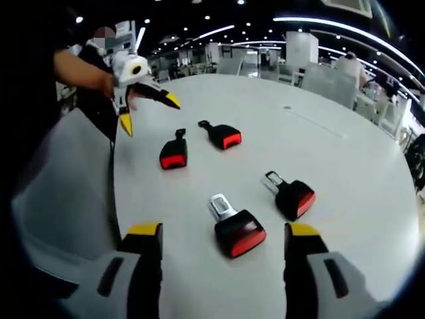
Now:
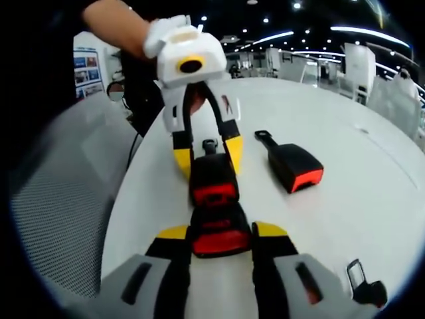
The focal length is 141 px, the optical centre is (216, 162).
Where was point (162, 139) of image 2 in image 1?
[131, 140]
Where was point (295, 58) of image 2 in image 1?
[235, 49]
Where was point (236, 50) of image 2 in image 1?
[176, 48]
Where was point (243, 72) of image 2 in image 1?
[182, 70]
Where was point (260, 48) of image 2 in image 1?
[200, 43]
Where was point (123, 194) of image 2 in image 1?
[117, 180]
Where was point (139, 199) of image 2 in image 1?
[132, 178]
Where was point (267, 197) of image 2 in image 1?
[211, 154]
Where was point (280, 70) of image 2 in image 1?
[219, 63]
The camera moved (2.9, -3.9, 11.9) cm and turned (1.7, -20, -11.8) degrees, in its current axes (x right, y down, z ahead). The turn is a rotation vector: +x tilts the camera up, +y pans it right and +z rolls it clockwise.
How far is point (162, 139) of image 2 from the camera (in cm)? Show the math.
In image 1: (131, 140)
Lens distortion: too large to triangulate
Depth ~ 31.4 cm
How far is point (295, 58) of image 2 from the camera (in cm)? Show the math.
In image 1: (235, 49)
Lens distortion: too large to triangulate
Depth ~ 383.4 cm
